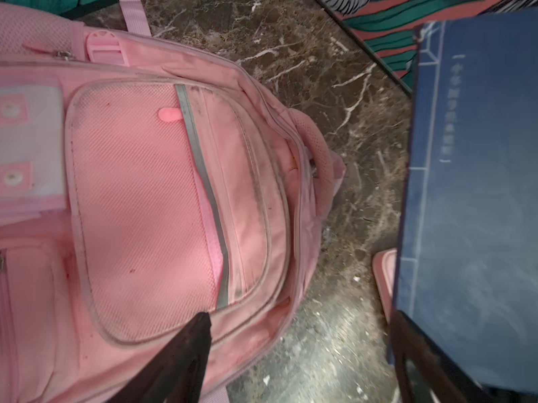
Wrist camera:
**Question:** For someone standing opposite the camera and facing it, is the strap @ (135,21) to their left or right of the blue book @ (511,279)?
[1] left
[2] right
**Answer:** 2

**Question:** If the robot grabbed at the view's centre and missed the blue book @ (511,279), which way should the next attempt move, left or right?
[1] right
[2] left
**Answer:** 1

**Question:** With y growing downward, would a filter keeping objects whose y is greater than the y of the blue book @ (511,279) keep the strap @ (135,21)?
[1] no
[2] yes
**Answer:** 1

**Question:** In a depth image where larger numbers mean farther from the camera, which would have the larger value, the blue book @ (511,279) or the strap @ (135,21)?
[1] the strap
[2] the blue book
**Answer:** 1

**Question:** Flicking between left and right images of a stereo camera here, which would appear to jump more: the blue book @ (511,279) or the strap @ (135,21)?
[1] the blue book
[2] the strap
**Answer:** 1

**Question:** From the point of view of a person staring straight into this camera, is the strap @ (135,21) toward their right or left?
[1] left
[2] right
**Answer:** 2

